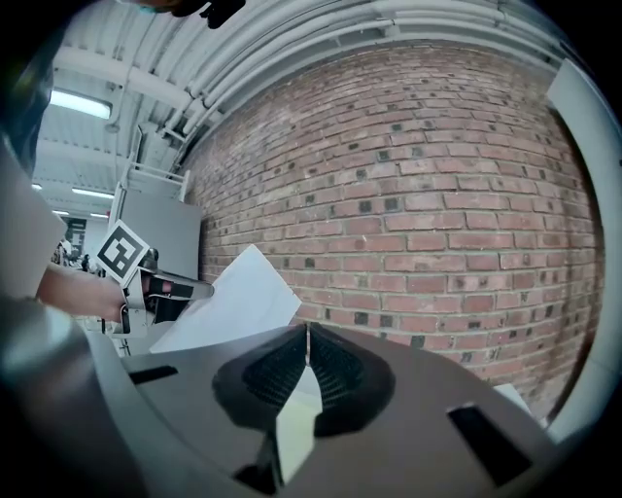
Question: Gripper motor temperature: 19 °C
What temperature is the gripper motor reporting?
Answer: The gripper motor is reporting 19 °C.

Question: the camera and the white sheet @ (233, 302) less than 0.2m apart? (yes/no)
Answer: No

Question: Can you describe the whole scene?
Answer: A wide, fisheye view shows a reddish brick wall with pale pipes running along the ceiling above it. On the left, a device with a black and white square tag is beside a white sheet, with bright ceiling lights in the room behind. In the foreground, dark gripper fingers hold a thin, pale piece of material.

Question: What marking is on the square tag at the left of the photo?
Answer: A black and white blocky code pattern

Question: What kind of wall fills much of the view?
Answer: A reddish brick wall

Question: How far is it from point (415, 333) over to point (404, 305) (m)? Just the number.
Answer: 0.092

